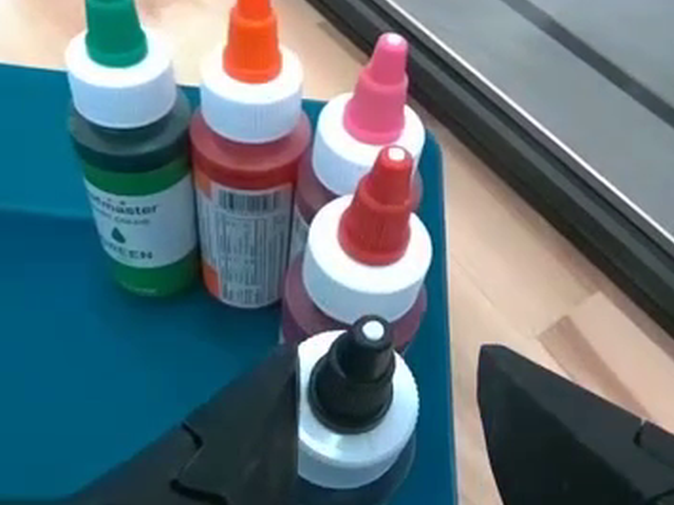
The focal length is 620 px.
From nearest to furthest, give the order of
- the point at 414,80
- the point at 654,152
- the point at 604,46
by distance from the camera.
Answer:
the point at 414,80, the point at 654,152, the point at 604,46

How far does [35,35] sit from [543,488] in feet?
1.05

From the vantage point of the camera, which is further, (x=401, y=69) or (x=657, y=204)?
(x=657, y=204)

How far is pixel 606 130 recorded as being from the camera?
1597mm

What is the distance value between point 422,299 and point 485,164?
0.527 ft

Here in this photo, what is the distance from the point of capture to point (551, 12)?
1911 mm

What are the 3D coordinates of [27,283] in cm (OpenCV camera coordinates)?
(-11.4, 1.2, 22.6)

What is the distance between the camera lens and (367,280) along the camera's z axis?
0.419ft

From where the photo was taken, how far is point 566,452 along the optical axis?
7.4 centimetres

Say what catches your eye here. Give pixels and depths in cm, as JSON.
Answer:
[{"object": "black-topped bottle", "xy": [352, 414], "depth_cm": 10.4}]

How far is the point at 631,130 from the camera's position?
1.61 meters

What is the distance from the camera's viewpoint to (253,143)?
0.17 m

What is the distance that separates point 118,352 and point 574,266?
0.18 meters

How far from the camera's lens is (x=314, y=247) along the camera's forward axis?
13.1 centimetres

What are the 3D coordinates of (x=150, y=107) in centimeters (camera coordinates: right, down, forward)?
(-5.0, -3.9, 16.5)

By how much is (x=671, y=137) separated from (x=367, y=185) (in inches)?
68.54

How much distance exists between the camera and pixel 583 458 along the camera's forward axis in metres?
0.07

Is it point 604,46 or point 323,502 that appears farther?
point 604,46
